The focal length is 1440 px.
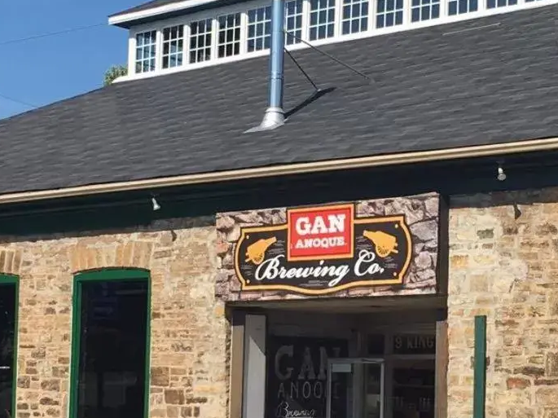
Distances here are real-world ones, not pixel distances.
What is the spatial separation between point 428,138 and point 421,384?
4.55m

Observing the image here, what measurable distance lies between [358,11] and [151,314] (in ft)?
26.1

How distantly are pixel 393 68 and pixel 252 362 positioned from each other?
17.4ft

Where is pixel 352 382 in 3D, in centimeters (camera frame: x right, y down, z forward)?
(99, 235, 1956)

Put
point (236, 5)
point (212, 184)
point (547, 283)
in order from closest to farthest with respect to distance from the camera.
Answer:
1. point (547, 283)
2. point (212, 184)
3. point (236, 5)

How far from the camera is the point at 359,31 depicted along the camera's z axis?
24.9 m

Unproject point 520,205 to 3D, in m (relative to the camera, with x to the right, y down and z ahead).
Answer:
(2.60, -0.04, 15.49)

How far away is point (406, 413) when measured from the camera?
19561 millimetres

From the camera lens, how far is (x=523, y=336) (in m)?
15.3

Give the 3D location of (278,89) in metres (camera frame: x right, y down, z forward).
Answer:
(-0.01, -1.69, 20.51)

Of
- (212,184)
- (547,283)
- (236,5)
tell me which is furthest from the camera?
(236,5)

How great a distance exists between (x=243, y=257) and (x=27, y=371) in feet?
15.2

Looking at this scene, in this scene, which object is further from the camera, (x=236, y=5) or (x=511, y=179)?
(x=236, y=5)

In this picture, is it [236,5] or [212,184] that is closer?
[212,184]

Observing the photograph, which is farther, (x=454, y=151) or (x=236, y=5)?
(x=236, y=5)

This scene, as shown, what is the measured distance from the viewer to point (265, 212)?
17977 mm

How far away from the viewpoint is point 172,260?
19.3 m

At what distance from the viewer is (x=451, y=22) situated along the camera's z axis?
2325 cm

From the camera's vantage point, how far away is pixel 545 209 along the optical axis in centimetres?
1527

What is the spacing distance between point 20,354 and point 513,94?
8.33m

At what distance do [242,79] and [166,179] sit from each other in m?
6.15

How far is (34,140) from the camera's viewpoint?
24.5 meters

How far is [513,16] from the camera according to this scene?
22.0 metres
